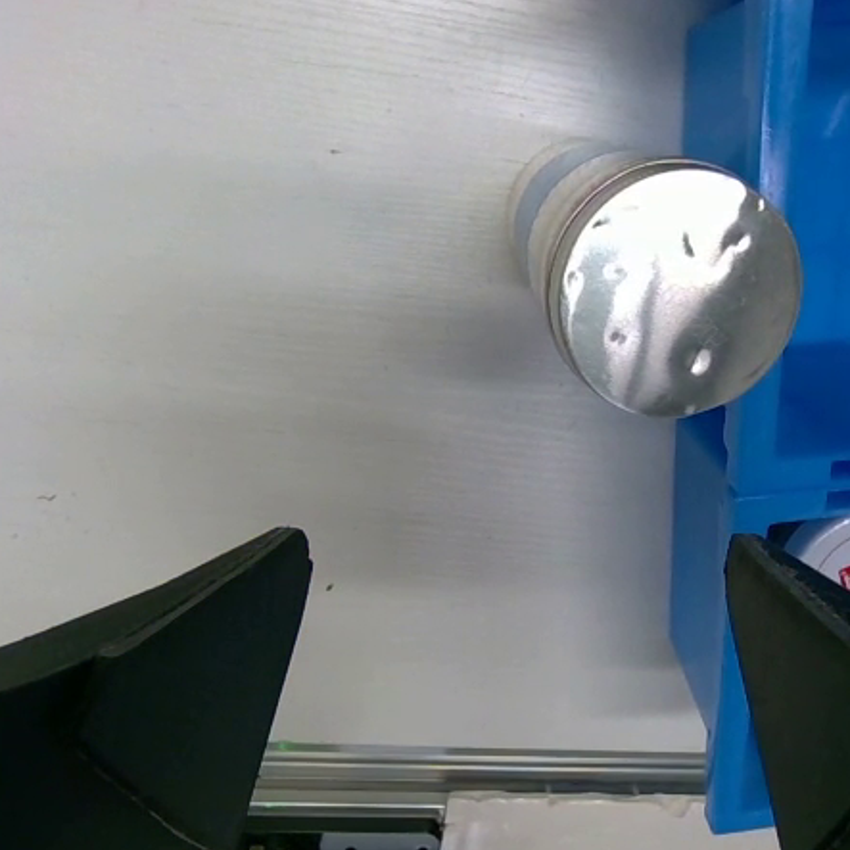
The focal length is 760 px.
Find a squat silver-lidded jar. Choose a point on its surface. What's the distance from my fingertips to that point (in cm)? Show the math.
Where the fingertips would meet: at (512, 548), depth: about 14.9 cm
Squat silver-lidded jar: at (662, 269), depth: about 16.7 cm
Ahead = object depth - fingertip depth = 16.7 - 14.9 = 1.8 cm
Right of the fingertips: about 3.3 cm
Down from the fingertips: about -6.0 cm
Total distance = sqrt(ahead^2 + right^2 + down^2) = sqrt(1.8^2 + 3.3^2 + (-6.0)^2) = 7.1 cm
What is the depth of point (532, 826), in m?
0.437
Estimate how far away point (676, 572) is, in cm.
36.6
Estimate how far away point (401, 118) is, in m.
0.281
